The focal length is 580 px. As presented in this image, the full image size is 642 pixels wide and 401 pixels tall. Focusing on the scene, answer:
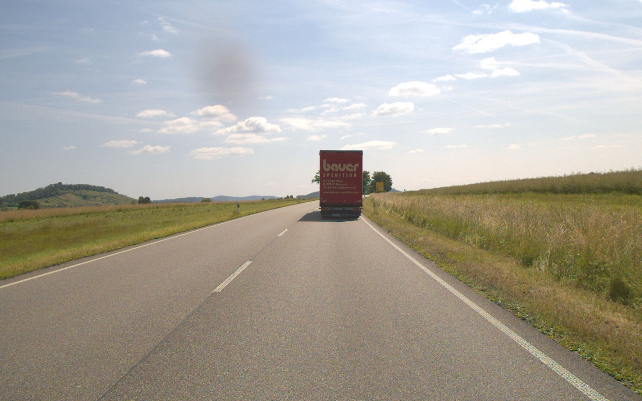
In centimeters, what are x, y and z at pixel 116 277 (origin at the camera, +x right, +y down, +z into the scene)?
(-386, 139, 1109)

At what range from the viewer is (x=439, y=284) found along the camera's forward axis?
10.2 meters

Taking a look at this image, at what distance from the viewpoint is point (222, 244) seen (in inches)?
718

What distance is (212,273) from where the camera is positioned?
11.4 m

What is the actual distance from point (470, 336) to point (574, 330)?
121 cm

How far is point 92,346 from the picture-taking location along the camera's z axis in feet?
19.7

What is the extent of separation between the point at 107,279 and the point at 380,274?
5.15 m

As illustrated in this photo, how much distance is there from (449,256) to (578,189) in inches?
842

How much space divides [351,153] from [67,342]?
28.0 meters

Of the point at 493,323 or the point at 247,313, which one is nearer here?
the point at 493,323

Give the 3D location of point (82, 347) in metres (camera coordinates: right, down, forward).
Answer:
(-2.44, 1.44, 6.02)

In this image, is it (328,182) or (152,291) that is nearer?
(152,291)

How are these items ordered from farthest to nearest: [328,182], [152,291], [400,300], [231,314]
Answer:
1. [328,182]
2. [152,291]
3. [400,300]
4. [231,314]

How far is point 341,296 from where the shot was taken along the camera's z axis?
8673 mm

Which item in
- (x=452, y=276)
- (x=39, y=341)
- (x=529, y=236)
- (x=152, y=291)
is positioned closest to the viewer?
(x=39, y=341)

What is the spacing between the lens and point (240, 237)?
21002 millimetres

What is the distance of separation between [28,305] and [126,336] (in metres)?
2.94

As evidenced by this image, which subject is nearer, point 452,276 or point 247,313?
point 247,313

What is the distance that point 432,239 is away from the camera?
19.3 meters

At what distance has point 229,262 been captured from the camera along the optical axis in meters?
13.1

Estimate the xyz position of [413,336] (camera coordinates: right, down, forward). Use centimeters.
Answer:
(101, 142, 631)

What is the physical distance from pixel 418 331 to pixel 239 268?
20.2 ft

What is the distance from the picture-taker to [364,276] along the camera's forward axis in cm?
1102
